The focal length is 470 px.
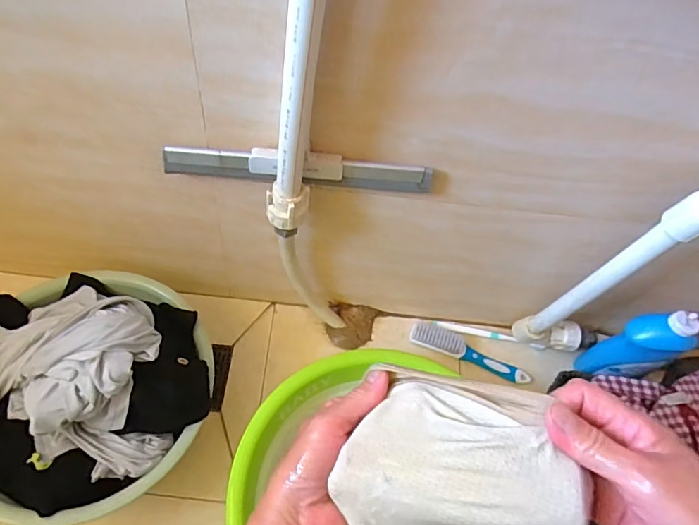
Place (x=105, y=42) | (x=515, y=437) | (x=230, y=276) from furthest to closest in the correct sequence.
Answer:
(x=230, y=276) → (x=105, y=42) → (x=515, y=437)

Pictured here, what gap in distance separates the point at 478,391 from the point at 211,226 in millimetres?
419

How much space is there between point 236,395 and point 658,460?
0.544 meters

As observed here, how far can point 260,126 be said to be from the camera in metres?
0.474

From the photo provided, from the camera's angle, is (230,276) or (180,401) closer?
(180,401)

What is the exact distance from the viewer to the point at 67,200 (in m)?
0.604

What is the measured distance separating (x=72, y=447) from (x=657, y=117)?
685mm

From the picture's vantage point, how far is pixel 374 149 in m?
0.491

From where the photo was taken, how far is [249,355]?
720 mm

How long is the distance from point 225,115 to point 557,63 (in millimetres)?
307

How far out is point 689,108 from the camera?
45.7 centimetres

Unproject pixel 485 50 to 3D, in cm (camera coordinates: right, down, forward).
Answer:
(11.3, -17.8, 40.9)

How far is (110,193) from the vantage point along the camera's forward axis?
0.570m

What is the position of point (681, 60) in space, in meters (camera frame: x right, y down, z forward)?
(0.276, -0.169, 0.421)

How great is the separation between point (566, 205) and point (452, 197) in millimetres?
134

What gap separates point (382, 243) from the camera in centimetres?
64.6

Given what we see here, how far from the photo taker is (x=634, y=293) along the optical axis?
0.721 m

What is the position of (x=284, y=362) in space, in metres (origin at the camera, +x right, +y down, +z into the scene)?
(-0.101, 0.153, 0.719)

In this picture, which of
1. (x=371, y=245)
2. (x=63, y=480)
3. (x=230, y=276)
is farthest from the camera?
(x=230, y=276)

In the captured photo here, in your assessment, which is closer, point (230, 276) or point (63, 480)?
point (63, 480)

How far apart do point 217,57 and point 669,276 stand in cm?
64.3

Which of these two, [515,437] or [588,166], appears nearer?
[515,437]

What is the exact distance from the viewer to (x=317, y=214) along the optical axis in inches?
22.93
